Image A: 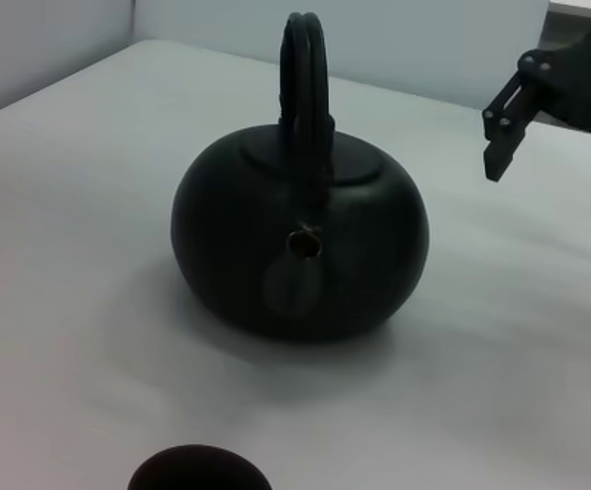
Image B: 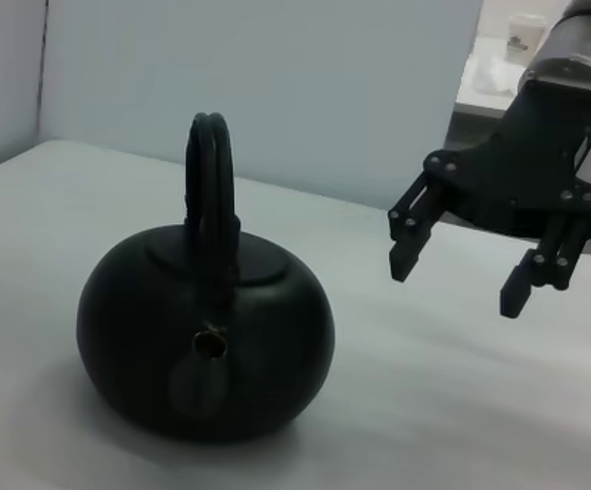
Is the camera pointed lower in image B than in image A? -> no
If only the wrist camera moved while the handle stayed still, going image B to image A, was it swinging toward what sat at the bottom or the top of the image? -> the bottom
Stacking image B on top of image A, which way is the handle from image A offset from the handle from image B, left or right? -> right
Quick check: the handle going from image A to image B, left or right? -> left
